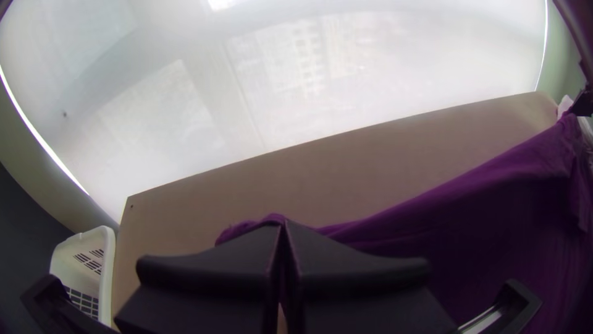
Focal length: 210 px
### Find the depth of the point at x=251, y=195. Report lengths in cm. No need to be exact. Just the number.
25

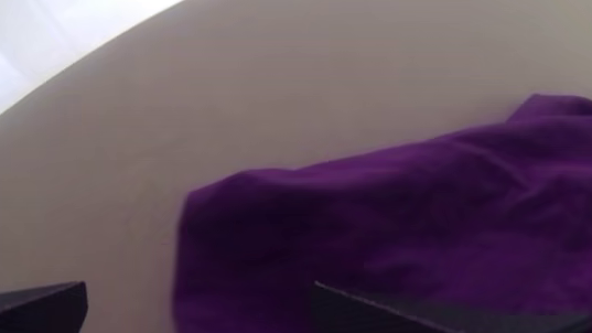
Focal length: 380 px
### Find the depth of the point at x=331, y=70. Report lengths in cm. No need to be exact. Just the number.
25

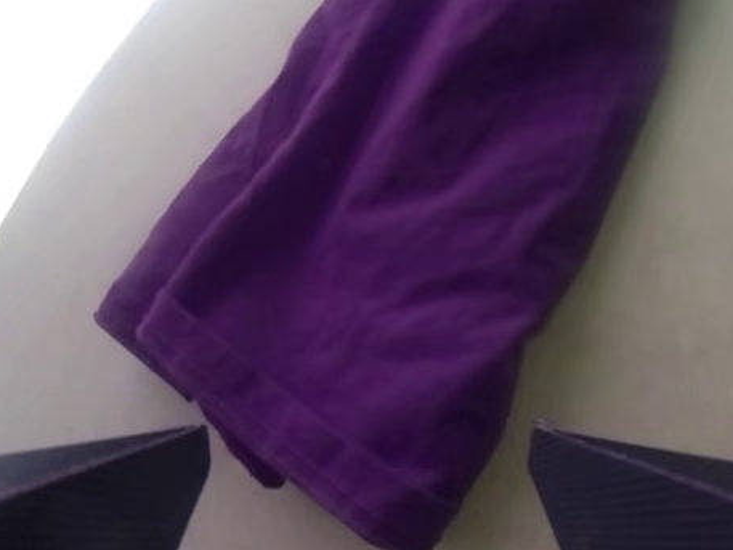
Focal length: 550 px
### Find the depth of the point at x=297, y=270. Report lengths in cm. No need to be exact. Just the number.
19

